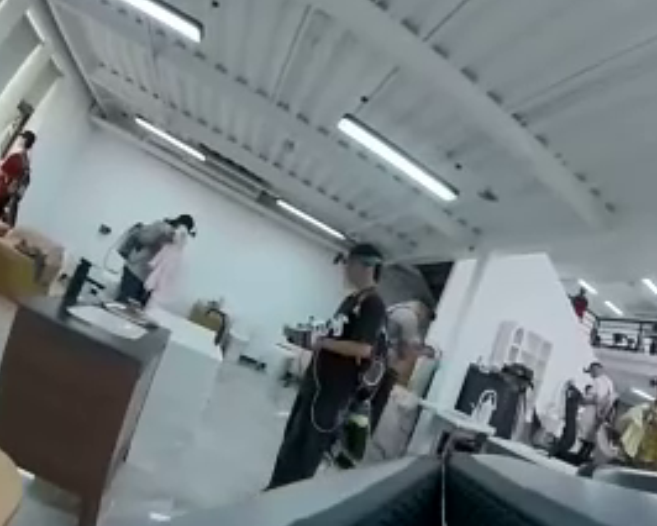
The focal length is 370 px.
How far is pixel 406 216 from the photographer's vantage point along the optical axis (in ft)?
16.797

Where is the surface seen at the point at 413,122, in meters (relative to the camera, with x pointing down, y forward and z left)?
(-1.242, 3.100, -0.697)

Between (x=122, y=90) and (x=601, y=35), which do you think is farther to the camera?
(x=122, y=90)

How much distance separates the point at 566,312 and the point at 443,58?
5028mm

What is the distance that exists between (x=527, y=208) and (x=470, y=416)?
2.279 m

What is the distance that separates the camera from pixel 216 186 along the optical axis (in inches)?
241.89

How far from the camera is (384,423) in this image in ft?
12.887

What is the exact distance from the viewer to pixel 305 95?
139.05 inches

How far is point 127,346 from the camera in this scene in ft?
4.464

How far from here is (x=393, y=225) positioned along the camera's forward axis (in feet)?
18.536

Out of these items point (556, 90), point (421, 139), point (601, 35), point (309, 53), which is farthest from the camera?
point (421, 139)

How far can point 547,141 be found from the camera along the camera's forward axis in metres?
2.405

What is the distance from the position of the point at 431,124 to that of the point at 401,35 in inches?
39.09

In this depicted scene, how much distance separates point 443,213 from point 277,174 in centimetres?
256.1

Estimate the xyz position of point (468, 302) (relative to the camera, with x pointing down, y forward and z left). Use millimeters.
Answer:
(455, 4031, -1575)

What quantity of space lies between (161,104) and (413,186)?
381.1 centimetres

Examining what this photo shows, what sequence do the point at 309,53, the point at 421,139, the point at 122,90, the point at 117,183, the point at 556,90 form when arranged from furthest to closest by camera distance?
the point at 117,183 → the point at 122,90 → the point at 421,139 → the point at 309,53 → the point at 556,90

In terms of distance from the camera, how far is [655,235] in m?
2.228

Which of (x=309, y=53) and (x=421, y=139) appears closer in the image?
(x=309, y=53)

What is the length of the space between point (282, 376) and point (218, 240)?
2355 millimetres

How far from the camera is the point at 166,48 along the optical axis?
364.9 cm

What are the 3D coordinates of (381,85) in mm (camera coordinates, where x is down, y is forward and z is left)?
(-1422, 2824, -368)
